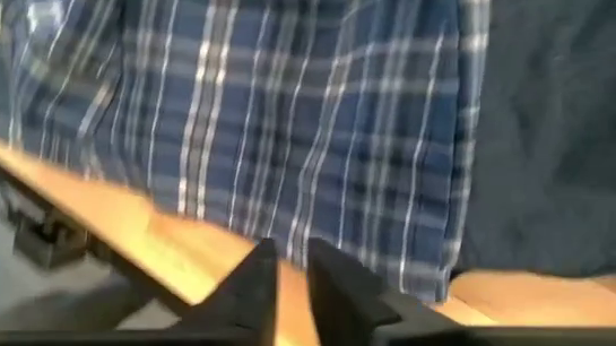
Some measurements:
Direction check: does moving the plaid cloth at pixel column 270, row 103 to the navy garment at pixel column 541, row 216 mean going left or right in the image?
right
If the gripper moves 10 cm forward, will its fingertips undershoot the plaid cloth at pixel column 270, row 103? (Y/N)
Y
Looking at the picture, is the navy garment at pixel column 541, row 216 down or up from the plaid cloth at pixel column 270, row 103? Just say which.
down
Would the fingertips move past the navy garment at pixel column 541, row 216 with the gripper advancing 10 cm? (Y/N)
Y
